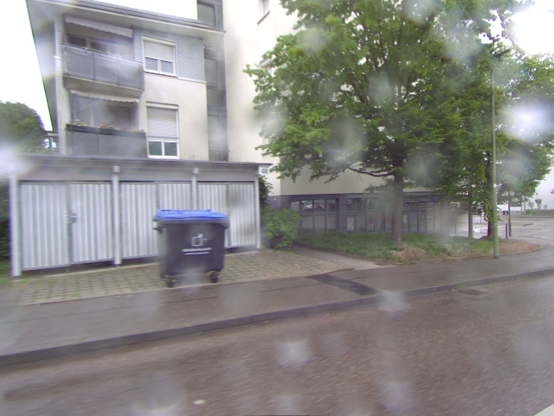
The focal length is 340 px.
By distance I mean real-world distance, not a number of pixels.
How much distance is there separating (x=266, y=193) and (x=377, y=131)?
177 inches

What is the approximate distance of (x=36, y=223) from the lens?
6814 millimetres

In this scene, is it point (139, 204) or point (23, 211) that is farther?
point (139, 204)

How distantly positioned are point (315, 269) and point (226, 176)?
10.8 feet

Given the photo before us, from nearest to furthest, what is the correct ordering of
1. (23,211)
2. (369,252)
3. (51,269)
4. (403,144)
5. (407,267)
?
1. (23,211)
2. (51,269)
3. (407,267)
4. (403,144)
5. (369,252)

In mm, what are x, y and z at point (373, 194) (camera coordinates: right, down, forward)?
(4764, -642, 16753)

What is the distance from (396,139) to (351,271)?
363 cm

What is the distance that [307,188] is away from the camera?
14456mm

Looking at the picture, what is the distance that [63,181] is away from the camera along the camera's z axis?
703cm

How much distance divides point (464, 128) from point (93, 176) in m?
9.46

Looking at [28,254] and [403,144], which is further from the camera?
[403,144]

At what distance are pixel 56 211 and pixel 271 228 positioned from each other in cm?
496

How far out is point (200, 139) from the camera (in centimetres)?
1625

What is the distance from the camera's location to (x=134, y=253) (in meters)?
7.67

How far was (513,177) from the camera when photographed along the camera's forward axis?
12774 millimetres

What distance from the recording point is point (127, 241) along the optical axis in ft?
25.0

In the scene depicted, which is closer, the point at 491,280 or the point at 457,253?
the point at 491,280

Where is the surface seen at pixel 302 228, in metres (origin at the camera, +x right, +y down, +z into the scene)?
(1.00, 0.77, 13.44)

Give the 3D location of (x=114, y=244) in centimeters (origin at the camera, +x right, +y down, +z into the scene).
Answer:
(-353, 75, 749)

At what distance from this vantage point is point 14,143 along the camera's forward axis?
1032 inches

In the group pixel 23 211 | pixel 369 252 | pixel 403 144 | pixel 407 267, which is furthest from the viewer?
pixel 369 252

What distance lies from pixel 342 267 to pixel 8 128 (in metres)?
29.0

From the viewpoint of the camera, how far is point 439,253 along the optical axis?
9837 mm
